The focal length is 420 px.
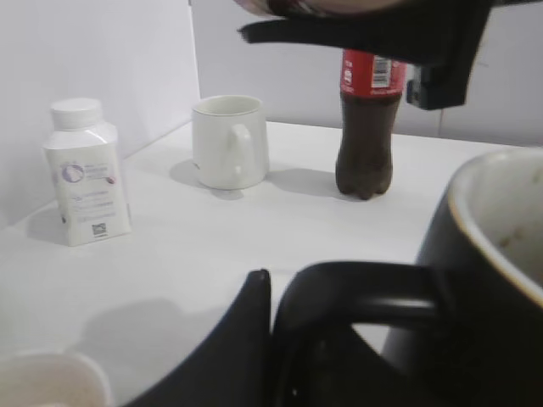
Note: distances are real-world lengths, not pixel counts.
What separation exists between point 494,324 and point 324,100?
0.639 m

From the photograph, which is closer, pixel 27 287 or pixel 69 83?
pixel 27 287

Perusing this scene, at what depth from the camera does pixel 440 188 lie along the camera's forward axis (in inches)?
18.77

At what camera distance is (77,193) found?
36.4 centimetres

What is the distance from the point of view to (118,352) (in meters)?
0.276

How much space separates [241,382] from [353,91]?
1.251ft

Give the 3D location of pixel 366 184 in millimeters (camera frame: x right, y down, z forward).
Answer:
(100, -5, 444)

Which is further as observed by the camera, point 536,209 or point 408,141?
point 408,141

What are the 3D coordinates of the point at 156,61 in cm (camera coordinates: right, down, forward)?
(-17.0, -18.9, 62.0)

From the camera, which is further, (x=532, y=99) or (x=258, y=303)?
(x=532, y=99)

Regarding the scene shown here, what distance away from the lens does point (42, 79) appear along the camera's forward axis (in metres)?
0.436

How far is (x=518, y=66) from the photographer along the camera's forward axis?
58.2cm

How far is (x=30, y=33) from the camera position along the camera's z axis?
1.366 feet

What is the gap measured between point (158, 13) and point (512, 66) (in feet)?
1.664

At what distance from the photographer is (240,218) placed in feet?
1.393

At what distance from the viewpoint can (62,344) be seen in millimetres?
282

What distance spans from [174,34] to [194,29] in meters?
0.062

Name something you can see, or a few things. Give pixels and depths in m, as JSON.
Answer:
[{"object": "white bottle", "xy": [86, 174], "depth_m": 0.361}, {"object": "cola bottle", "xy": [366, 127], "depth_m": 0.425}, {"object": "white mug", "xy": [230, 140], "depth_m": 0.448}, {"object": "handle", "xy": [356, 284], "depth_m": 0.075}]
